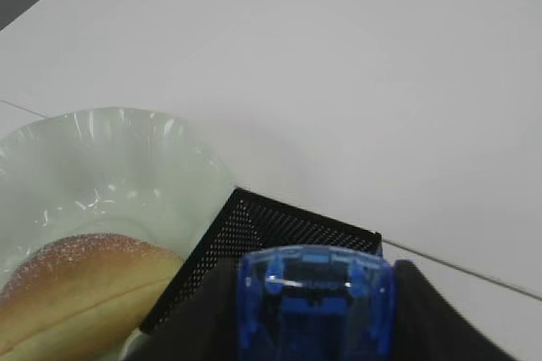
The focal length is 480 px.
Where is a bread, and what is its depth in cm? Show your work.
Position in the image: (73, 294)
Opposite edges: (51, 243), (106, 352)
Apparent size = sqrt((106 - 51)^2 + (352 - 243)^2) = 122 px
Real size: about 6.9 cm
Depth = focal length * real size / apparent size = 480 * 6.9 / 122 = 27.1 cm
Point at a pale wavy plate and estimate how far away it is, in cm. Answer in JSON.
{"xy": [109, 153], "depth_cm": 36.0}
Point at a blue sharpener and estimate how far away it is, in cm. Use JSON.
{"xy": [315, 333], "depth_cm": 10.5}
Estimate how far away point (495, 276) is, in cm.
28.6
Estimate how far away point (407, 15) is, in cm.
45.6
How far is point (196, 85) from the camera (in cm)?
44.3
